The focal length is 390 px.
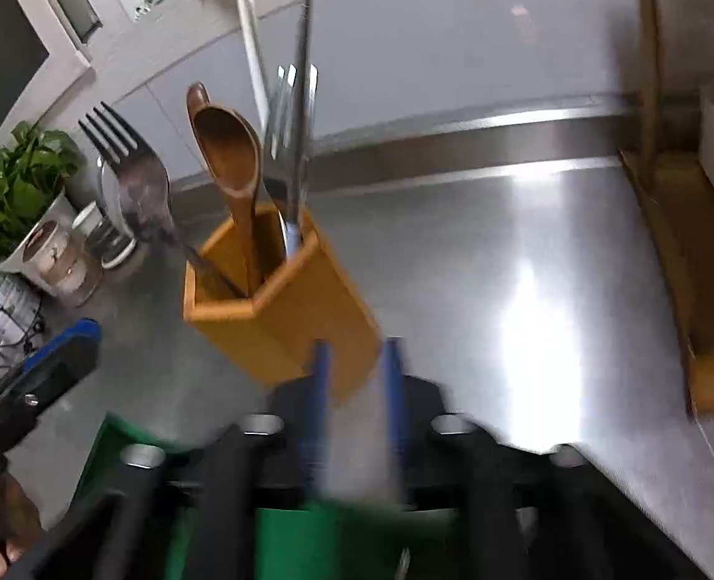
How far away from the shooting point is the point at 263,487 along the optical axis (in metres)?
0.065

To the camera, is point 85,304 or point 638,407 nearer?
point 638,407

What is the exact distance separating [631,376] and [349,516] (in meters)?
0.170

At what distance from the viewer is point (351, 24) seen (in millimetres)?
250

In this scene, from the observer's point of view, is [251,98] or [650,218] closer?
[650,218]

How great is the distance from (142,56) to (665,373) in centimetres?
51.2

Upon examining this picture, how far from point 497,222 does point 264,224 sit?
0.172 metres

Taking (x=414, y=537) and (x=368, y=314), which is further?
(x=368, y=314)

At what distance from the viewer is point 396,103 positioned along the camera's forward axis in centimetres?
30.5

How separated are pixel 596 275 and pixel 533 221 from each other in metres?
0.067

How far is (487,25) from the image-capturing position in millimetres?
226

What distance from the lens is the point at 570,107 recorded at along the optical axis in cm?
25.2

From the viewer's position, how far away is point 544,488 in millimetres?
59

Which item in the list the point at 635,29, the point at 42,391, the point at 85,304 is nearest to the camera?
the point at 42,391

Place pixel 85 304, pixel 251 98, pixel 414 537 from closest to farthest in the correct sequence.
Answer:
pixel 414 537
pixel 251 98
pixel 85 304

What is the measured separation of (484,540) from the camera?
0.149 ft

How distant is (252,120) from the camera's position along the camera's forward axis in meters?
0.350

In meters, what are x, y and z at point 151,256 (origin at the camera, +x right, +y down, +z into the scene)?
(-0.270, -0.039, 0.452)

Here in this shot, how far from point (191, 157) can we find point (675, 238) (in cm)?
48.7

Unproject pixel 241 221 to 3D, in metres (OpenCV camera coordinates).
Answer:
(-0.065, -0.038, 0.205)

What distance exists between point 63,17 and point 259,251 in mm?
400

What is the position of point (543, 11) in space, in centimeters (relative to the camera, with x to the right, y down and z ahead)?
(14.1, -20.2, 20.2)

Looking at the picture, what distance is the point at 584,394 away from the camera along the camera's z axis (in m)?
0.177
